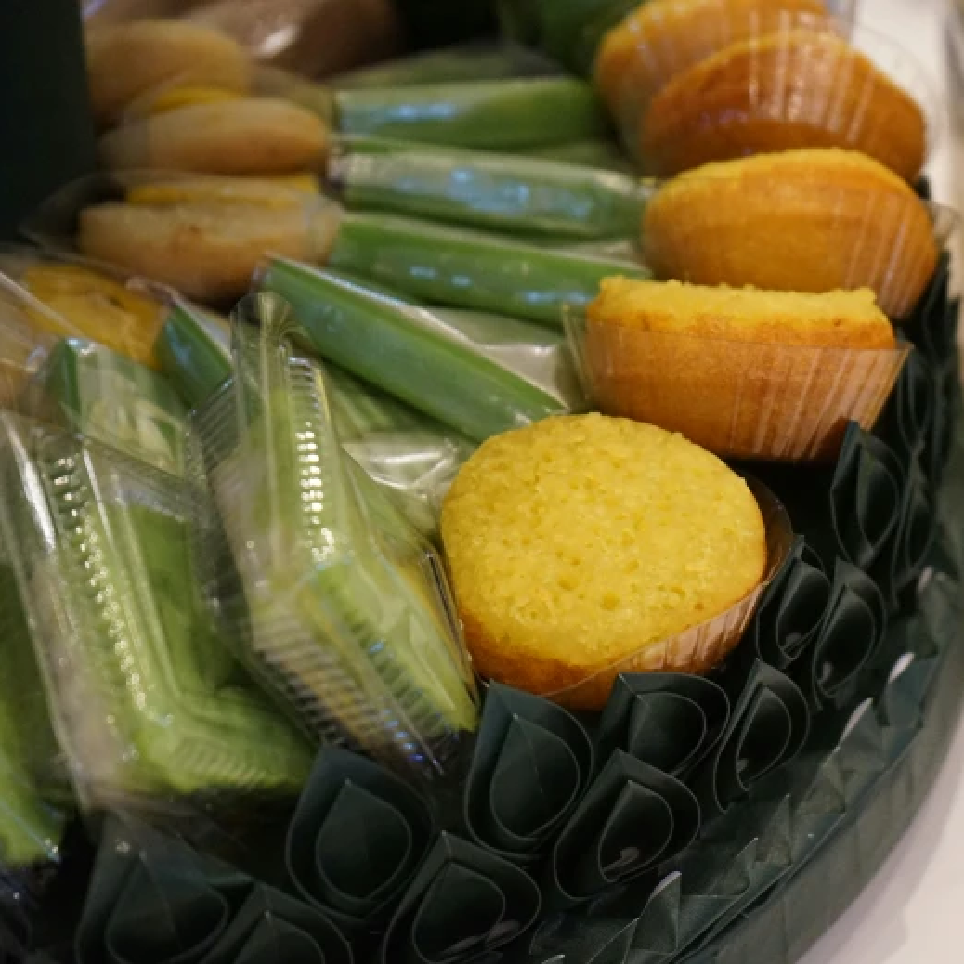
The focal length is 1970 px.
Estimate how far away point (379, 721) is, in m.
0.355
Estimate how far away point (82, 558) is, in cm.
35.4
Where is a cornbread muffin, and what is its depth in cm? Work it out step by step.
Location: (597, 552)
Edges: (452, 574), (760, 526)
Span in the image = sqrt((760 - 452)^2 + (574 - 526)^2) = 312 px
Actual span ≈ 6.0 cm
Depth = focal length * actual span / span in the image = 1970 * 6.0 / 312 = 37.9 cm
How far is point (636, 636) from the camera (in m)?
0.365
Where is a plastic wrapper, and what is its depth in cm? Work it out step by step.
Location: (331, 563)
Edges: (238, 311), (424, 779)
Span in the image = sqrt((424 - 238)^2 + (779 - 311)^2) = 504 px
Actual span ≈ 9.0 cm
Depth = focal length * actual span / span in the image = 1970 * 9.0 / 504 = 35.2 cm
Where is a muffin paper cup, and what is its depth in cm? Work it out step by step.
Location: (734, 387)
Edges: (578, 368), (883, 409)
Span in the image = sqrt((883 - 578)^2 + (409 - 368)^2) = 308 px
Actual span ≈ 6.4 cm
Depth = focal length * actual span / span in the image = 1970 * 6.4 / 308 = 40.9 cm
